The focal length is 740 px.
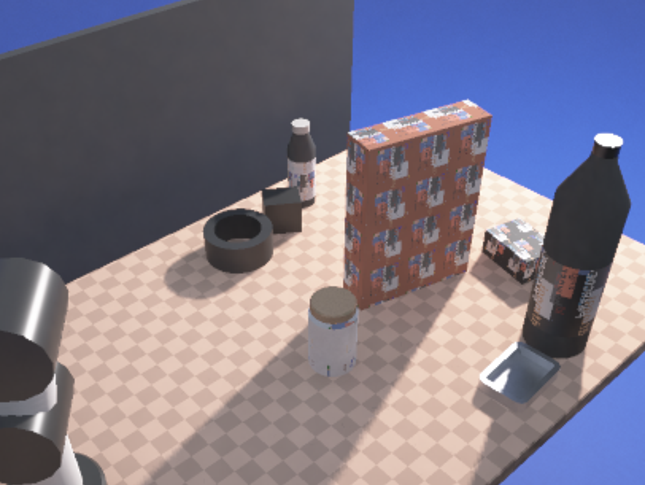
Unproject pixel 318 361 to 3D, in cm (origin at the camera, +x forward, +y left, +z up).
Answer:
(97.0, 0.5, -15.7)

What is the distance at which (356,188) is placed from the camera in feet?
3.25

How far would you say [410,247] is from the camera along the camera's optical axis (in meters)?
1.07

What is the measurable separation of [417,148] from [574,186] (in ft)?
0.66

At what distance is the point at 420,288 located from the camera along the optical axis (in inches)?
44.51

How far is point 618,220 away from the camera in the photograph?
2.901ft

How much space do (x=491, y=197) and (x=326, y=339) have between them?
1.739 feet

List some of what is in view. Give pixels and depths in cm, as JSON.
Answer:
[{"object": "box", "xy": [412, 201], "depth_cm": 101.7}, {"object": "tray", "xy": [518, 377], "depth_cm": 98.4}]

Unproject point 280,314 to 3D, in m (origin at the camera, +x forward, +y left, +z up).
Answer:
(1.086, 0.062, -0.106)

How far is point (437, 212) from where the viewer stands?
3.461 feet

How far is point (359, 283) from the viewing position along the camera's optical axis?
3.503 ft

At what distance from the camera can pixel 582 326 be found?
0.98 meters

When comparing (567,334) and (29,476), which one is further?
(567,334)

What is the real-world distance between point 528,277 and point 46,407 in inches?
28.94

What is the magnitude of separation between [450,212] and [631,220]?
186.9 cm

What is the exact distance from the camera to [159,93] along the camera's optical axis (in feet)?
4.20
